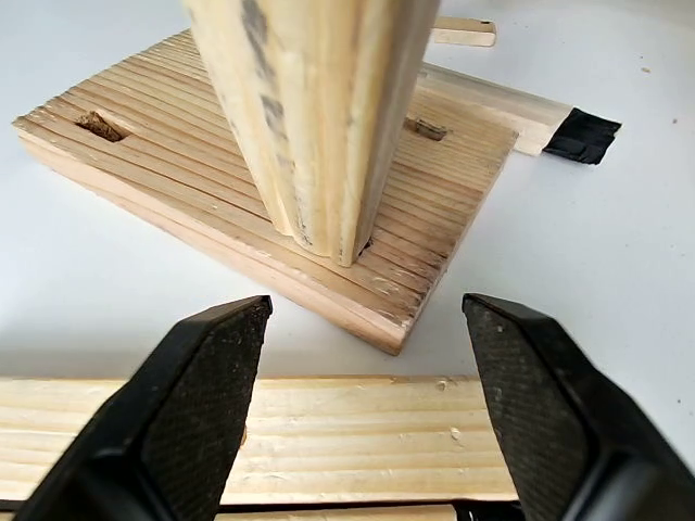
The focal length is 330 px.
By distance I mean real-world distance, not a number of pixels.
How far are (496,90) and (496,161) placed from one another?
0.059m

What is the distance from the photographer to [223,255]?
0.153 metres

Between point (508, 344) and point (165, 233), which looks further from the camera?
point (165, 233)

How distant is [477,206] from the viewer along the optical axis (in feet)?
0.506

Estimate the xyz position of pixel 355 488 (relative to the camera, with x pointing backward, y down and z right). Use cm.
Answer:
(-9.9, 6.2, -0.1)

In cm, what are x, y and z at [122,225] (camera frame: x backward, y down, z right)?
(-17.1, -2.9, -12.2)

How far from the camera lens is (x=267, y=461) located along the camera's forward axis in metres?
0.102

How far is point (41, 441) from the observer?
0.107 metres

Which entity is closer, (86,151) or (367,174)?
(367,174)

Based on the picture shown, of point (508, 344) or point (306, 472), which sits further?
point (306, 472)

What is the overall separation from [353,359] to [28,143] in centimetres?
21.4

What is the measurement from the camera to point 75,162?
16.4cm

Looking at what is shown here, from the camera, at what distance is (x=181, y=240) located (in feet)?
0.540

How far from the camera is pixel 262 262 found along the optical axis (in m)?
0.139

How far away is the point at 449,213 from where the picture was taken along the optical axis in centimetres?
15.0

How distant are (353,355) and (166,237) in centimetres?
11.3

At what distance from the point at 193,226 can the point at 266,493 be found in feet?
0.365

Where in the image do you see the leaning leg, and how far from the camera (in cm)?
[316,107], 6.7 cm
